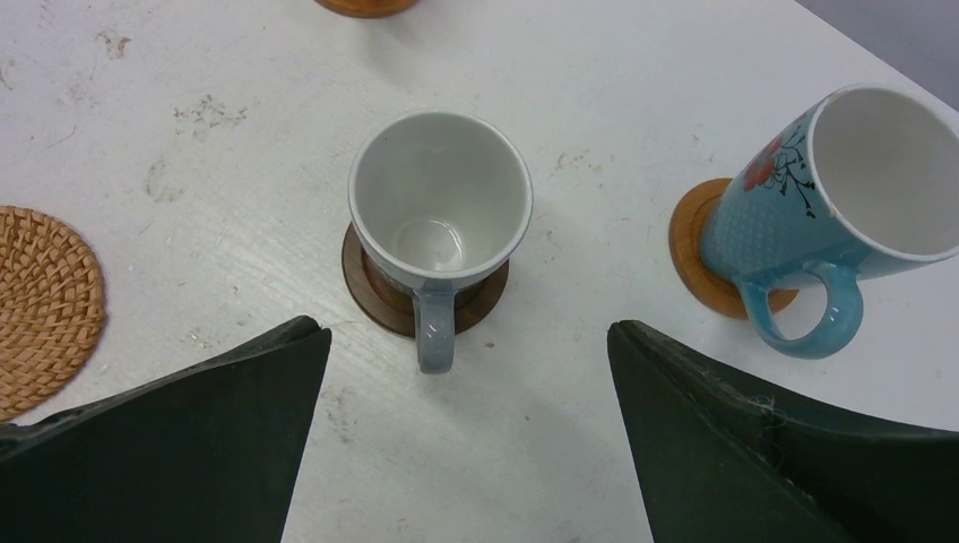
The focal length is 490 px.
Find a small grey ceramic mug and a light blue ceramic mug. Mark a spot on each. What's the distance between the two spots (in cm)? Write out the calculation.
Small grey ceramic mug: pixel (441, 186), depth ~ 23.7 cm
Light blue ceramic mug: pixel (834, 215), depth ~ 19.1 cm
Gap across the image ~ 15.9 cm
Depth gap = 23.7 - 19.1 = 4.6 cm
Total distance = sqrt(gap across the image**2 + depth gap**2) = sqrt(15.9**2 + 4.6**2) = 16.6 cm
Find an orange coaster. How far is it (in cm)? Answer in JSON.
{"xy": [714, 291], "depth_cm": 28.8}
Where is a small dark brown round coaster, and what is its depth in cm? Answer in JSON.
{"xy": [385, 302], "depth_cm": 25.5}
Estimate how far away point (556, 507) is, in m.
0.246
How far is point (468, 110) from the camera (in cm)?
30.3
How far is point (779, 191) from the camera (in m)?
0.212
